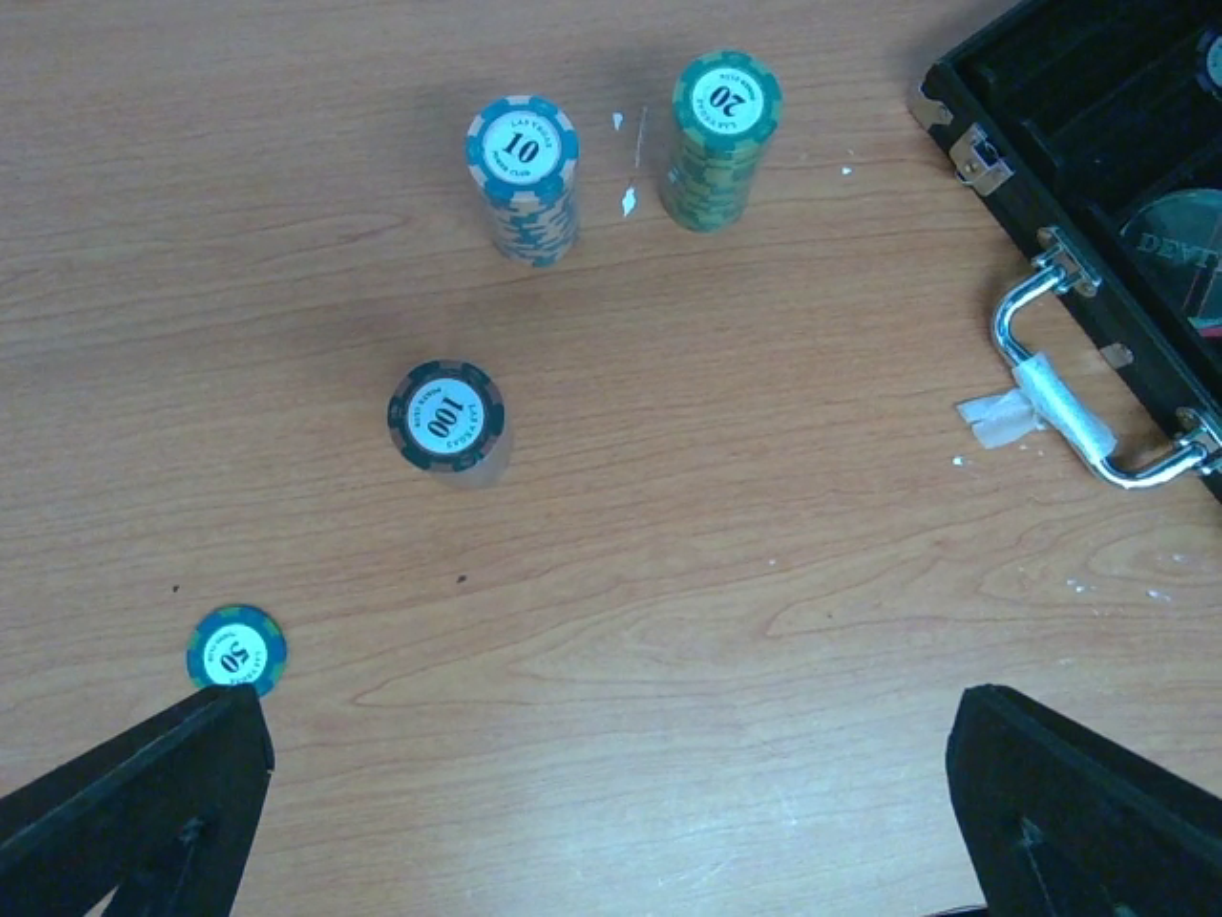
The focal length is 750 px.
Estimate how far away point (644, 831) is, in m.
0.30
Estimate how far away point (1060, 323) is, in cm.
33.4
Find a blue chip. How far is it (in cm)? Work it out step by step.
Location: (239, 648)
Endpoints: (189, 642), (287, 654)
Span in pixels = sqrt((287 - 189)^2 + (654 - 642)^2) = 99 px
Actual span: about 4.0 cm
Depth = focal length * actual span / span in pixels = 750 * 4.0 / 99 = 30.3 cm
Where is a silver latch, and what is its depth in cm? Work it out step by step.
Location: (978, 161)
Endpoints: (961, 140), (996, 188)
Span in pixels = sqrt((996 - 961)^2 + (188 - 140)^2) = 59 px
Actual span: about 2.6 cm
Depth = focal length * actual span / span in pixels = 750 * 2.6 / 59 = 33.1 cm
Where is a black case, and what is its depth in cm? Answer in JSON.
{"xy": [1075, 109], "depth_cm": 33.4}
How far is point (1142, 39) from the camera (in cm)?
34.2
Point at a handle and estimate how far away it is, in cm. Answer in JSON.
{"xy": [1062, 272], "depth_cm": 31.2}
